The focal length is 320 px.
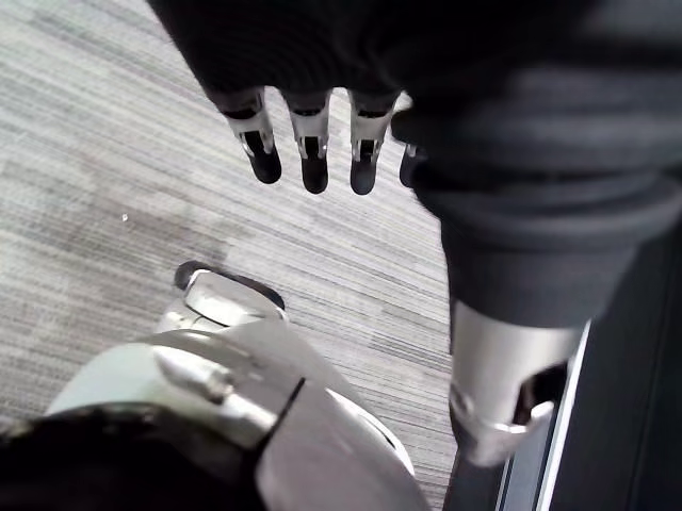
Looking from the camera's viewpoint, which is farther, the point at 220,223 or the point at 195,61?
the point at 220,223

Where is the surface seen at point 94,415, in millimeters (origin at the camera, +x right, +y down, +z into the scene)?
(-60, 35, 75)

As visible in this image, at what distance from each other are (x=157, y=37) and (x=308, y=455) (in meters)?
0.681

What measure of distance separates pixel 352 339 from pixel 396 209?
0.891ft

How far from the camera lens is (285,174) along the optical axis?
58.1 cm

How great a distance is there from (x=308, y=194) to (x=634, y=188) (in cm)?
56.6

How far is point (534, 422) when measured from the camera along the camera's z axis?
0.257 feet

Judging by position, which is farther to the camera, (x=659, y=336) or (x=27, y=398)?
(x=659, y=336)

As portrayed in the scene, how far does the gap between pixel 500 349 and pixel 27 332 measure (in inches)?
24.11

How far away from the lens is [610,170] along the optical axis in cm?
4.7

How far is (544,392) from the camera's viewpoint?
74mm

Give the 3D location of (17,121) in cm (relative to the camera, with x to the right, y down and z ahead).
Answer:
(-47.4, -20.2, 45.5)

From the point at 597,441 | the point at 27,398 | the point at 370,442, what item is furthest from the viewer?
the point at 597,441

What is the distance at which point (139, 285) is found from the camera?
0.491m

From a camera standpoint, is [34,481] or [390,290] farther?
[390,290]

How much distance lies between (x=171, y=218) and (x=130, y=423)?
50.5cm

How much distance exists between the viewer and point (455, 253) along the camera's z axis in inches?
2.64

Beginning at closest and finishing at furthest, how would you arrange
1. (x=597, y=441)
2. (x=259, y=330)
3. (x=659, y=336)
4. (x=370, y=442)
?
1. (x=370, y=442)
2. (x=259, y=330)
3. (x=597, y=441)
4. (x=659, y=336)

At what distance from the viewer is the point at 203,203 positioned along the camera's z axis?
529 mm

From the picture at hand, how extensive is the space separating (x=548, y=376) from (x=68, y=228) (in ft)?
1.986

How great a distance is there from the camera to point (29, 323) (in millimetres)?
445

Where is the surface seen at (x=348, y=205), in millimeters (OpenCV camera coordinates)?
(-3, -111, 617)

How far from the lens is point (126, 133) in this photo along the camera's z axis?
1.645 ft
